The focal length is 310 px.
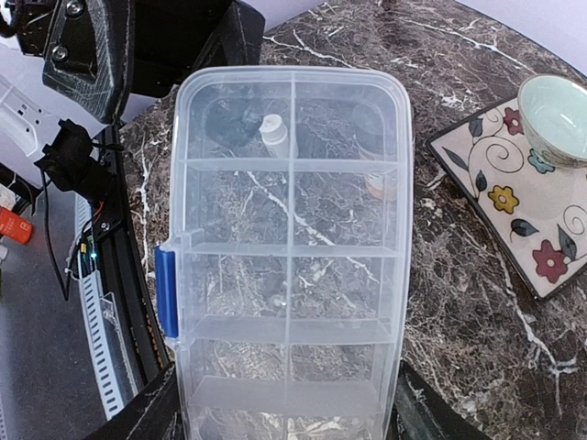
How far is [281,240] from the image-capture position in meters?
0.082

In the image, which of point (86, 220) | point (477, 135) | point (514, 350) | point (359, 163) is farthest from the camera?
point (86, 220)

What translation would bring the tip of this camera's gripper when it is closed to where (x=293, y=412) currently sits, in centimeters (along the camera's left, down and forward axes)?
(-0.2, 0.3, -1.4)

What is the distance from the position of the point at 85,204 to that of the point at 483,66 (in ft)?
2.271

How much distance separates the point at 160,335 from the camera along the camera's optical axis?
0.332m

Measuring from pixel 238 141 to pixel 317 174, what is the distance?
0.076 ft

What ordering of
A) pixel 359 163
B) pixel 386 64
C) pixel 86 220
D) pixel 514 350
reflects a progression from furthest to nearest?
pixel 86 220
pixel 386 64
pixel 514 350
pixel 359 163

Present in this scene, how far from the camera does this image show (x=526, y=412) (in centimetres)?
18.2

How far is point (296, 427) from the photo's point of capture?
79mm

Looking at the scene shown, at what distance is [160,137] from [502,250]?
0.523 metres

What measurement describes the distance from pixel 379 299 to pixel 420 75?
41.3 cm

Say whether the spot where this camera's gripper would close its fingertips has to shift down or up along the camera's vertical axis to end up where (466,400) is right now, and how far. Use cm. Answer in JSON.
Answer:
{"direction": "down", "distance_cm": 10.3}

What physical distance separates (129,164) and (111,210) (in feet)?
0.318

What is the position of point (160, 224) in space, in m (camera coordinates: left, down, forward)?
(0.170, 0.005, 0.409)

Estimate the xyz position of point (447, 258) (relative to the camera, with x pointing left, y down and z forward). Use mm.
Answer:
(-155, 36, 272)

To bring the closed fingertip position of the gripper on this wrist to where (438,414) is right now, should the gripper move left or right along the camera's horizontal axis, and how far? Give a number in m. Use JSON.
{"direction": "right", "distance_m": 0.038}

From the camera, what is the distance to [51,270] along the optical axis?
45.4 cm

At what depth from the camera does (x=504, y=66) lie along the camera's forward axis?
1.137ft

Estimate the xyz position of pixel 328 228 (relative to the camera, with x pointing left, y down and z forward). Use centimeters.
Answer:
(-1.1, 0.2, 8.2)

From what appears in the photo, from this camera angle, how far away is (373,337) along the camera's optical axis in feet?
0.264

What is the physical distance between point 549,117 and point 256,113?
1.164 ft

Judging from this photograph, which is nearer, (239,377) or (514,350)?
(239,377)

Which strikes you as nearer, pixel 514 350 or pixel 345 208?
pixel 345 208

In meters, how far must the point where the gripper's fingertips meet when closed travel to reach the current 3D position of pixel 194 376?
0.030

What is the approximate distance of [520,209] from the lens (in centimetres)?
25.5

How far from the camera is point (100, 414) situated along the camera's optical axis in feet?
0.990
